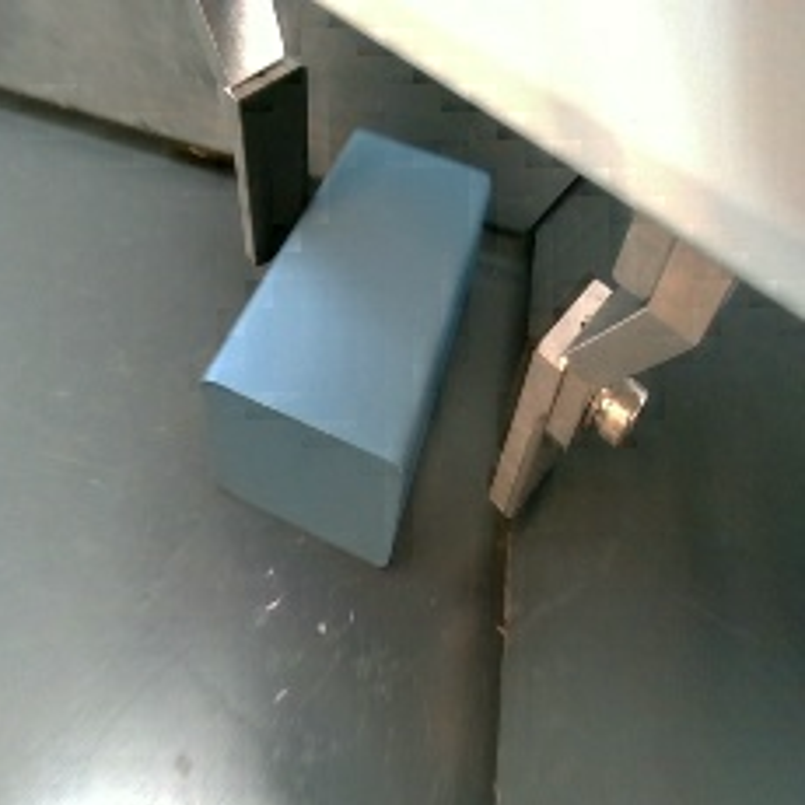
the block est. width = 2.0 inches
